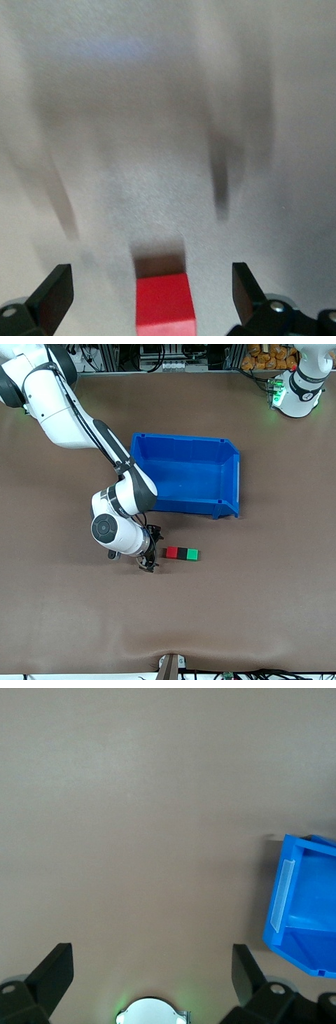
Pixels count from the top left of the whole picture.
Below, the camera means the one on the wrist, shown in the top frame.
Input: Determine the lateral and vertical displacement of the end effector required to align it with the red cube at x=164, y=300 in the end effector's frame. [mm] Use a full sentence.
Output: The end effector points straight at the red cube at x=164, y=300 after shifting 8 millimetres to the right and 20 millimetres down.
